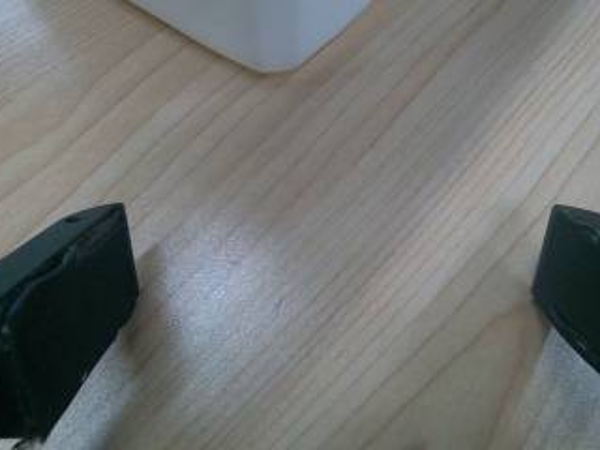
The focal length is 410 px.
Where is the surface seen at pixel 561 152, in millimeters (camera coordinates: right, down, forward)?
(74, -21, 113)

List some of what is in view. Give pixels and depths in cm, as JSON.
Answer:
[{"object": "bin", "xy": [254, 32], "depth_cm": 10.5}]

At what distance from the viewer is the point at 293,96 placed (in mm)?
121

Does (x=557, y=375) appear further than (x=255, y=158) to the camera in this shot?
No

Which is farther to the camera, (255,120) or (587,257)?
(255,120)

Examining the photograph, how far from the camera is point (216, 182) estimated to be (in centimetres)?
11.0

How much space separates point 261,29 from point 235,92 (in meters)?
0.023

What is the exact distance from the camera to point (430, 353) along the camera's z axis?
0.305 feet

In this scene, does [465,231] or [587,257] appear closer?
[587,257]

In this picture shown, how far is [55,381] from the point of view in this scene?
0.206 feet

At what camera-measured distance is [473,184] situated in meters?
0.109

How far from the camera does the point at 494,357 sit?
0.303 ft

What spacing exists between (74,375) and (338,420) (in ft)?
0.173

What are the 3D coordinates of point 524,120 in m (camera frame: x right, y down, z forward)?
(0.066, -0.031, 0.117)

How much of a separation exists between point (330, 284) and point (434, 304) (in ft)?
0.083

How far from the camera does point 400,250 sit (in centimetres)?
10.2

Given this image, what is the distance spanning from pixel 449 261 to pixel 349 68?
0.216ft

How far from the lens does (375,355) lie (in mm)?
93
